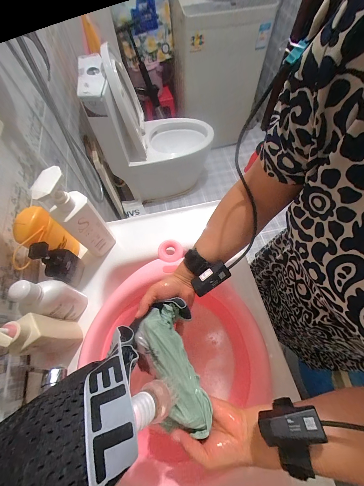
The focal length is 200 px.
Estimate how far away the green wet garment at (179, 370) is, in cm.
33.6
